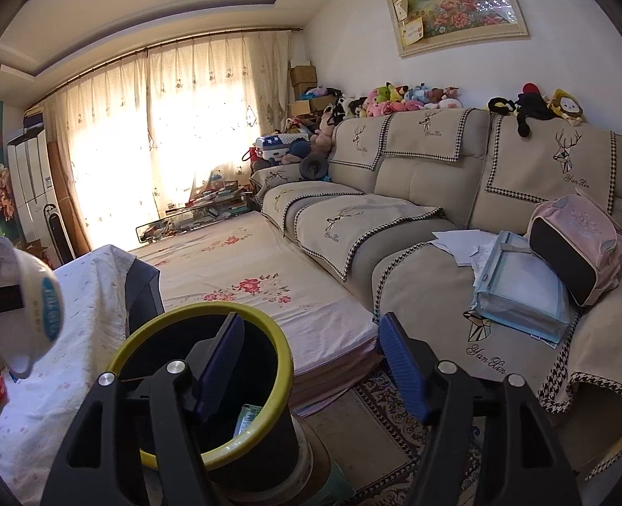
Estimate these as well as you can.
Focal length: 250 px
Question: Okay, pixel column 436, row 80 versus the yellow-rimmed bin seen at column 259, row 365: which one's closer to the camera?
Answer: yellow-rimmed bin seen at column 259, row 365

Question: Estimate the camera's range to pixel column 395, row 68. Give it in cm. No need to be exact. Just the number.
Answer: 144

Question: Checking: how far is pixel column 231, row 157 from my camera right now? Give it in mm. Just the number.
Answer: 2599

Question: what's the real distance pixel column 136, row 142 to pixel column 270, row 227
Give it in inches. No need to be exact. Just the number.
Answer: 73

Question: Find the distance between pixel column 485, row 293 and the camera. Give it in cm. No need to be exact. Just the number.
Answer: 46

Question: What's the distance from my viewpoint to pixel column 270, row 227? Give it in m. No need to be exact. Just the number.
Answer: 1.99

